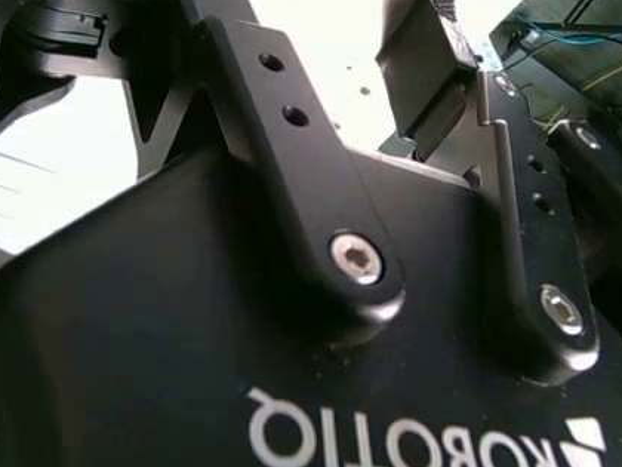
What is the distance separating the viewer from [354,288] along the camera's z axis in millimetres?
68

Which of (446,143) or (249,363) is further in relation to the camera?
(446,143)

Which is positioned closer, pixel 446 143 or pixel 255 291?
pixel 255 291

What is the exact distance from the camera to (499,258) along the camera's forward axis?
88mm

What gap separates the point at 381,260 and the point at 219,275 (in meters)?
0.020

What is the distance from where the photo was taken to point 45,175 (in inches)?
18.96

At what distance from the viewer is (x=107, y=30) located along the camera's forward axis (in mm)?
107

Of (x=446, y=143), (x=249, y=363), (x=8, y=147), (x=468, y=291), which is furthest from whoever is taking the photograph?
(x=8, y=147)

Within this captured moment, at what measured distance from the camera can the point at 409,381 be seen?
0.237 ft

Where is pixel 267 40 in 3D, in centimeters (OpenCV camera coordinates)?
(-0.7, -3.1, 9.3)

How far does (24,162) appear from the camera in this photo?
1.519ft

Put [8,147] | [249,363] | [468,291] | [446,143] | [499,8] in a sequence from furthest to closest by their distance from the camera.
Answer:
[8,147] → [499,8] → [446,143] → [468,291] → [249,363]

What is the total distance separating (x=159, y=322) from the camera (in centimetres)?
6.5

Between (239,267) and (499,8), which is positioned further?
(499,8)

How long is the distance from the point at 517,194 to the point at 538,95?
1.455m

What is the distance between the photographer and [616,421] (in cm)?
8.2

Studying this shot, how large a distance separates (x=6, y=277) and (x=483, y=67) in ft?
0.361

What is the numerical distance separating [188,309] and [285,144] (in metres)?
0.026

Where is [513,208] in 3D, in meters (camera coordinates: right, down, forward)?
(0.032, -0.004, 0.093)

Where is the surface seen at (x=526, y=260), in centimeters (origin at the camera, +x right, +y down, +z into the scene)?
(3.1, 0.4, 8.5)

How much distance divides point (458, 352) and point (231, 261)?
0.105 feet

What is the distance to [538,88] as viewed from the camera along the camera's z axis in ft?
4.544

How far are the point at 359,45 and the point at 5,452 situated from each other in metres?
0.129
